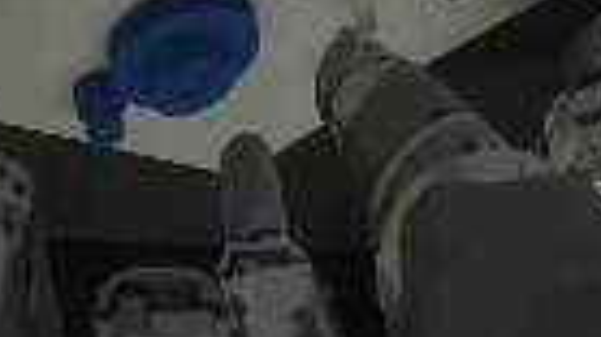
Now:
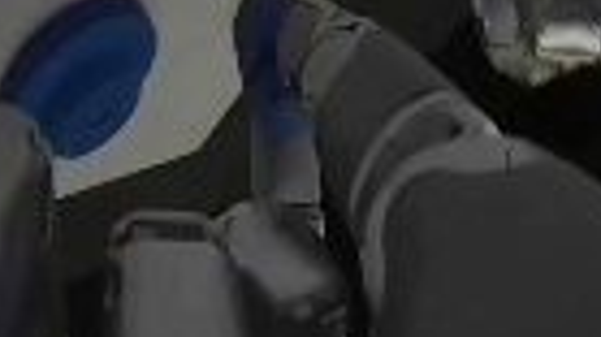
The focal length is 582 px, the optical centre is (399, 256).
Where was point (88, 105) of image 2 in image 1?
[187, 74]
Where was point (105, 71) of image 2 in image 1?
[210, 51]
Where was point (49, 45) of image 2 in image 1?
[177, 6]
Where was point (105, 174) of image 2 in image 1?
[159, 152]
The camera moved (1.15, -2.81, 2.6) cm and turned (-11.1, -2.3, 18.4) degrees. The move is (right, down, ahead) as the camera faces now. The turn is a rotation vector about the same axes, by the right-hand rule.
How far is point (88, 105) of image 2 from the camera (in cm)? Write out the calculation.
Match in image 1: (187, 74)
Lens distortion: too large to triangulate
Depth by eye ≈ 17.5 cm
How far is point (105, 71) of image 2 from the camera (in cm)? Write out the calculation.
Match in image 1: (210, 51)
Lens distortion: too large to triangulate
Depth by eye ≈ 17.3 cm
